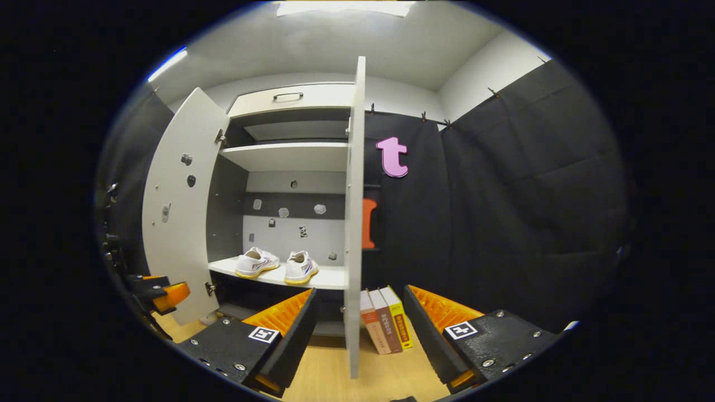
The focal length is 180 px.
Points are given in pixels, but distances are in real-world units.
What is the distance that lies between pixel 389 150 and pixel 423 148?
0.238m

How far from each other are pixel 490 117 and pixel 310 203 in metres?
1.060

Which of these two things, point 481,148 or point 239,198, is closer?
point 239,198

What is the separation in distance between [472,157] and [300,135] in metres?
0.914

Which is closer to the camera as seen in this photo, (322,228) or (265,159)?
(265,159)

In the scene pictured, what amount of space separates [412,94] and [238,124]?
213.3 centimetres

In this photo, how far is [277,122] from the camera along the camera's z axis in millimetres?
584

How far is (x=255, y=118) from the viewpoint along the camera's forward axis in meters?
0.524

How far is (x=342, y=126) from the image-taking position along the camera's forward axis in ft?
2.150

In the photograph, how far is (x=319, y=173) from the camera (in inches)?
29.83

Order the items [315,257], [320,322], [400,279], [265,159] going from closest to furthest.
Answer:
[320,322], [265,159], [315,257], [400,279]

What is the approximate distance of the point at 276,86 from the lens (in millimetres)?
515

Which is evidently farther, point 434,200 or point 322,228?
point 434,200

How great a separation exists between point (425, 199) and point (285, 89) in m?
0.929

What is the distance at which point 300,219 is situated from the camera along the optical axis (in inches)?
28.45

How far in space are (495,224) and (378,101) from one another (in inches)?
72.81

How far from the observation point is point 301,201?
2.408ft

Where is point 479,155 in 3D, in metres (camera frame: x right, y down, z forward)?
(0.656, -0.306, 0.767)

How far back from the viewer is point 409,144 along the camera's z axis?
1.051m

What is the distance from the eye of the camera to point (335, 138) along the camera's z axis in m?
0.762

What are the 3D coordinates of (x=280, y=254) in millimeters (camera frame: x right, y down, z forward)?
(-338, 243, 693)

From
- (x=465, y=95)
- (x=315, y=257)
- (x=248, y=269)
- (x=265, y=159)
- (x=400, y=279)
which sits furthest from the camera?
(x=465, y=95)

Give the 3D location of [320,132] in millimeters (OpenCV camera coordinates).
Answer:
(-163, -358, 697)
